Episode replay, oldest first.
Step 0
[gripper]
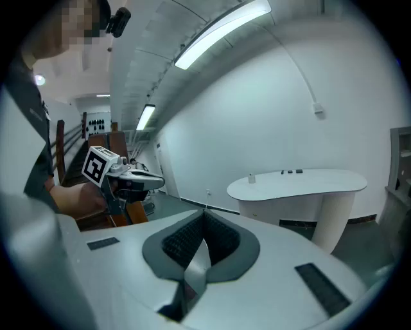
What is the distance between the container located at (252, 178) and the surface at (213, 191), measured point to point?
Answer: About 0.97 meters.
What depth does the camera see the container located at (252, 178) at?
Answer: Approximately 0.87 meters.
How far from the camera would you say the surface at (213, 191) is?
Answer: It's about 1.73 meters away.
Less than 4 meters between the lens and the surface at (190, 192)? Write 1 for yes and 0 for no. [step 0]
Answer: 1
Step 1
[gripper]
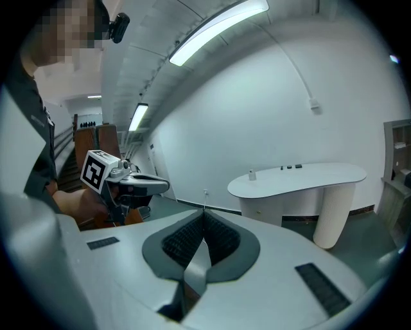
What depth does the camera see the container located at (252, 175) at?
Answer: About 0.85 meters.
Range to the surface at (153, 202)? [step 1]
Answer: I'd say 2.91 meters.
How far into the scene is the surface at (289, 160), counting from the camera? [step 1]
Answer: Roughly 0.86 meters.
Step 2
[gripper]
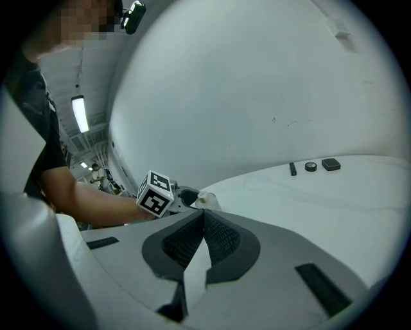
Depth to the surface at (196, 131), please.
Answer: 0.57 meters, roughly.
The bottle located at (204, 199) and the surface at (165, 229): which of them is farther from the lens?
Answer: The bottle located at (204, 199) is further.
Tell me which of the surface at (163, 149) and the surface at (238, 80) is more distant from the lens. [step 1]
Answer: The farther one is the surface at (163, 149).
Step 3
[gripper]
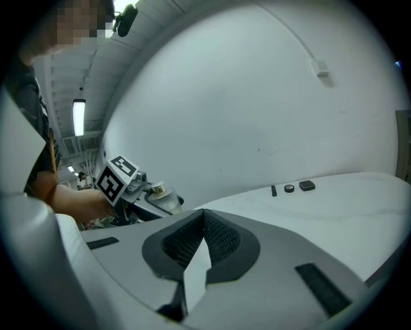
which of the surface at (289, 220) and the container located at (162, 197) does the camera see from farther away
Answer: The surface at (289, 220), by depth.
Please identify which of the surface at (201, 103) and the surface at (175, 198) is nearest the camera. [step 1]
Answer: The surface at (201, 103), I think.
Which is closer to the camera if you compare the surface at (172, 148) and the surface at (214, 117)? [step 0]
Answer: The surface at (214, 117), it seems.
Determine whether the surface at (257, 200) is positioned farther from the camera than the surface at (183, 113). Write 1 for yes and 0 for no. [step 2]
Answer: 0
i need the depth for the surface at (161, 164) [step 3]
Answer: Somewhere near 0.83 meters.
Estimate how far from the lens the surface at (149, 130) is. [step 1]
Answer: About 2.69 meters from the camera.
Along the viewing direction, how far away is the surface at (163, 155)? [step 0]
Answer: Around 2.81 meters.
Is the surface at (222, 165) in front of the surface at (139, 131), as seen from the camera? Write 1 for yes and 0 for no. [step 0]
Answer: 1
